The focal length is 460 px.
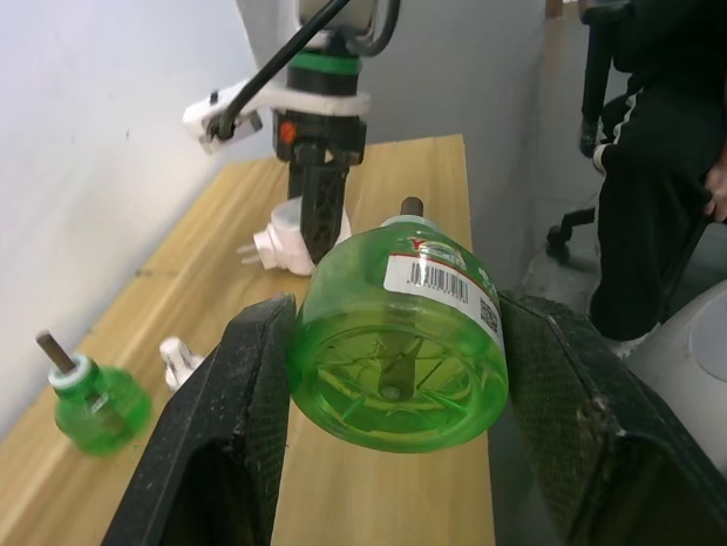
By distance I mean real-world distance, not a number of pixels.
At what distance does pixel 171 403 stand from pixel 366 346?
0.034 m

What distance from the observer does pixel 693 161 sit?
0.837 meters

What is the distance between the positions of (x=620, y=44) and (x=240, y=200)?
855 millimetres

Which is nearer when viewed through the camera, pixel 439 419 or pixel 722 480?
pixel 722 480

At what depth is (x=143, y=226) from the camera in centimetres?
45.8

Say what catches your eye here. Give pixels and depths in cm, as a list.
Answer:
- green bottle (396,335): 8.2 cm

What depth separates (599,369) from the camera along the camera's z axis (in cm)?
6.6

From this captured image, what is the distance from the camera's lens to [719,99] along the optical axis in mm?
858

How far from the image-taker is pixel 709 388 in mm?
232

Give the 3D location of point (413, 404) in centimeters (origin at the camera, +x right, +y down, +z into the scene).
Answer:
(1.0, 2.6, 9.2)

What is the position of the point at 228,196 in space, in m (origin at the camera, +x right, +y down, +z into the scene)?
(-0.149, -0.083, 0.504)

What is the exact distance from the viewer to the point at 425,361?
85mm

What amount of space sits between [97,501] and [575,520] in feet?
0.802

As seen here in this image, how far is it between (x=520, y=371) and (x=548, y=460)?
1.7 cm

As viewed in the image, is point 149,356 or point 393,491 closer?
point 393,491

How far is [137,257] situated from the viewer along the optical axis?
0.449m

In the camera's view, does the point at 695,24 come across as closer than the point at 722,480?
No

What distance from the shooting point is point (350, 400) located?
0.305ft
